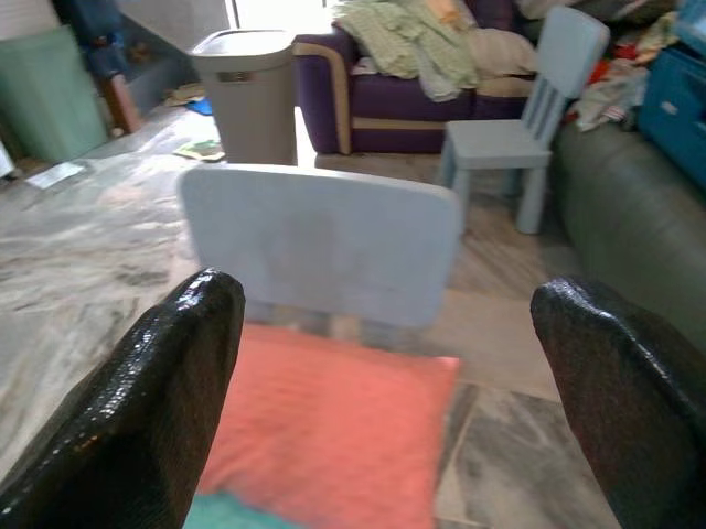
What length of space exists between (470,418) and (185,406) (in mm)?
1019

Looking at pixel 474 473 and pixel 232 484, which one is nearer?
pixel 232 484

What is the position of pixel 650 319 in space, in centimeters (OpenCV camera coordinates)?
(4.8, 0.9, 7.3)

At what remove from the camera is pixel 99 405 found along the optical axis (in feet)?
0.190

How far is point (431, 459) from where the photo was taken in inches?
18.12

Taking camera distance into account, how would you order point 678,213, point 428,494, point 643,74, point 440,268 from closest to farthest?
point 428,494 < point 440,268 < point 678,213 < point 643,74

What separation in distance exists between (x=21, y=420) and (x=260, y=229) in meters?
0.872

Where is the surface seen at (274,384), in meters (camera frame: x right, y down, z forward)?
(-0.092, 0.138, 0.513)

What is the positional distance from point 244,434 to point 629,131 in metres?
1.092

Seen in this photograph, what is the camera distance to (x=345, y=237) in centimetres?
56.1

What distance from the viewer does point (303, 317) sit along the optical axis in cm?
64.6

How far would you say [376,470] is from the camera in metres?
0.446

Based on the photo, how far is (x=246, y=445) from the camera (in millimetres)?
471

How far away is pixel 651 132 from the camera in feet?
3.237

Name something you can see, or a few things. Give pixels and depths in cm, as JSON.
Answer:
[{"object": "pillow", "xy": [331, 431], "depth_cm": 46.9}]

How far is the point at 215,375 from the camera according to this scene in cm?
8.6

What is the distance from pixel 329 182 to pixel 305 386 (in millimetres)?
237
